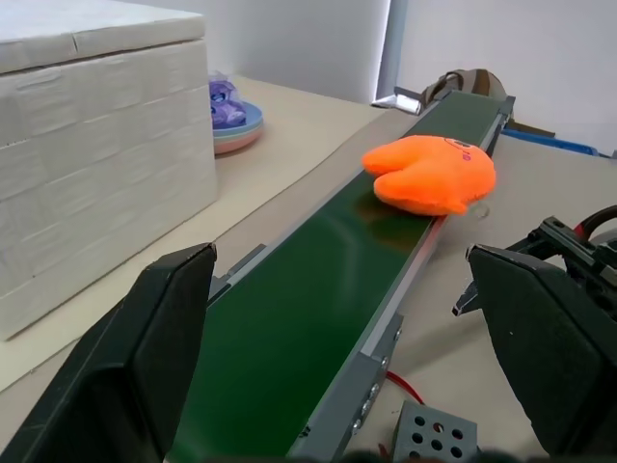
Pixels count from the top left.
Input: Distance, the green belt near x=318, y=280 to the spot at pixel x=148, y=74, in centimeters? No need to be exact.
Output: roughly 22 centimeters
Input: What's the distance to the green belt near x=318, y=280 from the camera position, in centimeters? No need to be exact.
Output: roughly 23 centimeters
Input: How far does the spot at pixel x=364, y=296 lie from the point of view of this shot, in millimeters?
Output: roughly 225 millimeters
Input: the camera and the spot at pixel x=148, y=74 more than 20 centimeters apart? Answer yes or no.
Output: yes
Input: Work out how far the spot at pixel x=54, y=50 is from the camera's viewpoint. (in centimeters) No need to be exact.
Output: roughly 24 centimeters
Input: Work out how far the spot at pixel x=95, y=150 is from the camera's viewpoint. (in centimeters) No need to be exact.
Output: roughly 28 centimeters
